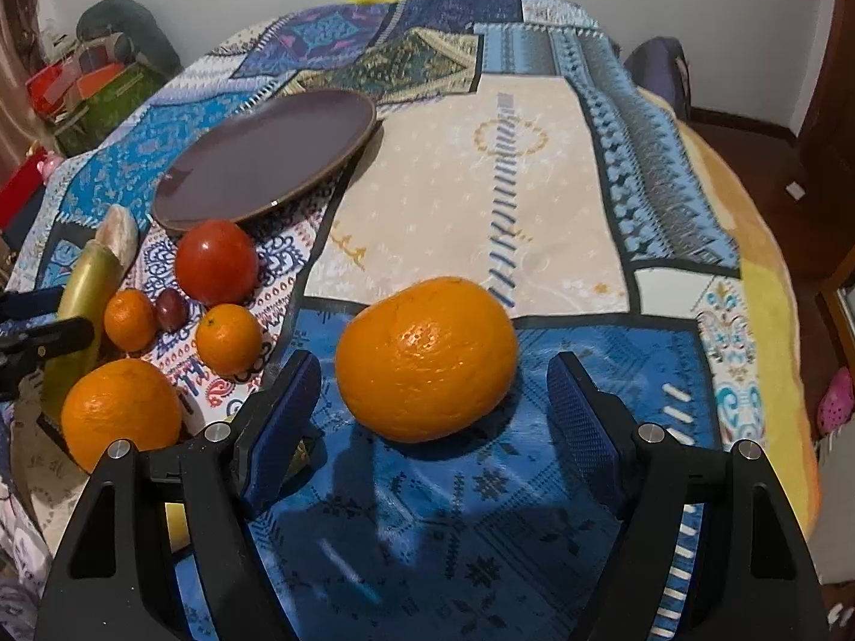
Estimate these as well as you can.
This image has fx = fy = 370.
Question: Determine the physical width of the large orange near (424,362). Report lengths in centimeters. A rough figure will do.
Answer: roughly 6 centimeters

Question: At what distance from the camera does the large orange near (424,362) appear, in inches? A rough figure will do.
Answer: roughly 4 inches

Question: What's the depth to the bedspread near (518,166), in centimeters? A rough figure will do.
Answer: roughly 23 centimeters

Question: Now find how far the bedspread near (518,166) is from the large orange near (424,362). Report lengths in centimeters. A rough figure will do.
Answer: roughly 17 centimeters

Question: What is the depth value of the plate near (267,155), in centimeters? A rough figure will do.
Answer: roughly 27 centimeters

